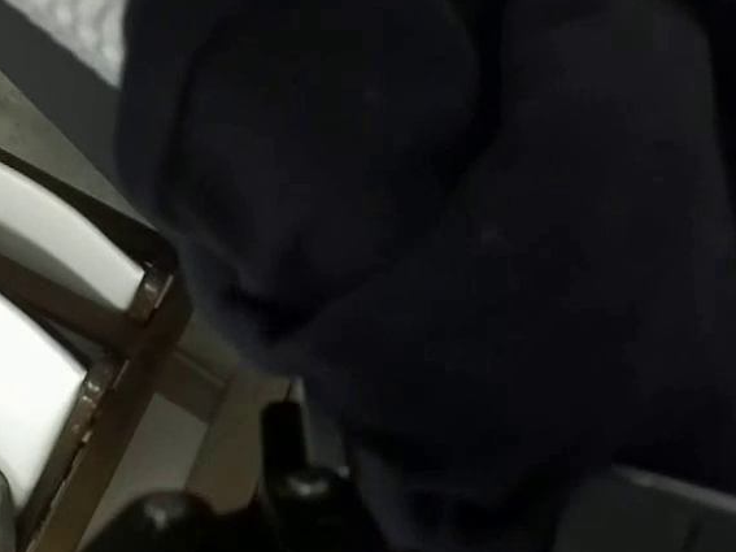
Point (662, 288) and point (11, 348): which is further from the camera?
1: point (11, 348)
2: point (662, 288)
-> 1
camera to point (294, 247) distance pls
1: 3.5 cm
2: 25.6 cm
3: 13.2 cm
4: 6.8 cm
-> 3
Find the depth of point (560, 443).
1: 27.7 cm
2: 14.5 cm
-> 2
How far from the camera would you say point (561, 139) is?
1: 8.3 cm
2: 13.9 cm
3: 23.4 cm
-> 2
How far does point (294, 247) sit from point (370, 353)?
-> 2.0 cm
